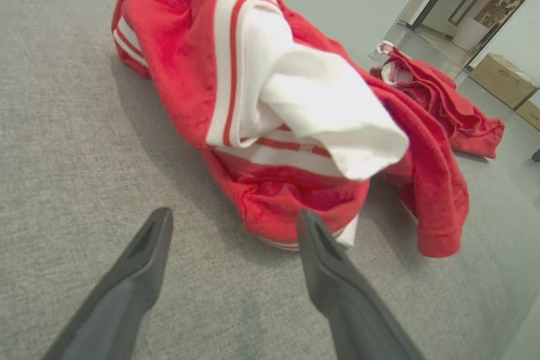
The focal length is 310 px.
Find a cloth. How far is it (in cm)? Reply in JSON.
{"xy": [473, 130], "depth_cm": 33.0}
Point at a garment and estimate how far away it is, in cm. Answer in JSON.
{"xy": [296, 125], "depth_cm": 11.0}
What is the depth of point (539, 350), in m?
0.71
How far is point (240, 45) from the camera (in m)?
0.12
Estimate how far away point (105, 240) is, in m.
0.12
